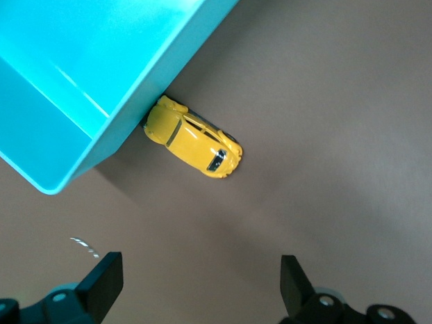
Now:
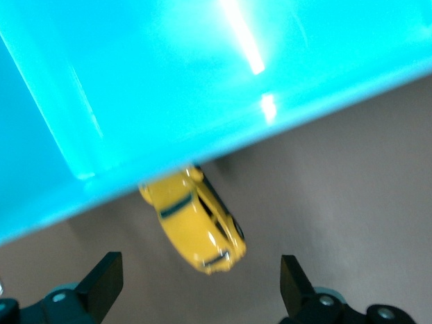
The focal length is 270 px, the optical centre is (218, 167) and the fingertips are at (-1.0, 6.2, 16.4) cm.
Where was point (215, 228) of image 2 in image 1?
[206, 136]
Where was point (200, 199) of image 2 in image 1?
[188, 121]
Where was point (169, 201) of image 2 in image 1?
[169, 133]
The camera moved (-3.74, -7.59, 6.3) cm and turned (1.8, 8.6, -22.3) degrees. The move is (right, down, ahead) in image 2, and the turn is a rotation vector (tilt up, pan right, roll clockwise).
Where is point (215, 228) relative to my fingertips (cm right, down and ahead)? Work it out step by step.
Same point in image 1: (206, 136)
Lens distortion: small
Without the rotation = (206, 136) rotated by (-1.8, -8.6, 22.3) degrees = (177, 134)
Shift in y = 134 - 228 = -94 px
Pixels from centre = 134 - 167 = -33 px
Depth = (focal length × move down - pixels from centre × move ahead) / shift = (270 × (-7.59) - (-33) × 6.3) / (-94) = (-2049.3 - (-207.9)) / (-94) = -1841.4 / (-94) = 19.6 cm
Right of the camera = (x - centre x) × depth / focal length = (215 - 218) × 19.6 / 270 = -0.2 cm
Down from the camera = (y - centre y) × depth / focal length = (228 - 167) × 19.6 / 270 = 4.4 cm
From the fingertips = (right, down, depth) - fingertips = (-0.2, 4.4, 19.6) - (-1.0, 6.2, 16.4) = (0.8, -1.8, 3.2) cm
If I closed now, would that point be between the fingertips? no
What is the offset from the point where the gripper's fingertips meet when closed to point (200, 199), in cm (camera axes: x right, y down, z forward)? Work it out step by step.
Same point in image 1: (188, 121)
Lens distortion: small
Without the rotation = (188, 121) rotated by (-1.8, -8.6, 22.3) degrees = (166, 113)
Shift in y = 113 - 199 = -86 px
Pixels from centre = 113 - 167 = -54 px
Depth = (focal length × move down - pixels from centre × move ahead) / shift = (270 × (-7.59) - (-54) × 6.3) / (-86) = (-2049.3 - (-340.2)) / (-86) = -1709.1 / (-86) = 19.9 cm
Right of the camera = (x - centre x) × depth / focal length = (200 - 218) × 19.9 / 270 = -1.3 cm
Down from the camera = (y - centre y) × depth / focal length = (199 - 167) × 19.9 / 270 = 2.4 cm
From the fingertips = (right, down, depth) - fingertips = (-1.3, 2.4, 19.9) - (-1.0, 6.2, 16.4) = (-0.3, -3.8, 3.5) cm
If I closed now, would that point be between the fingertips? no
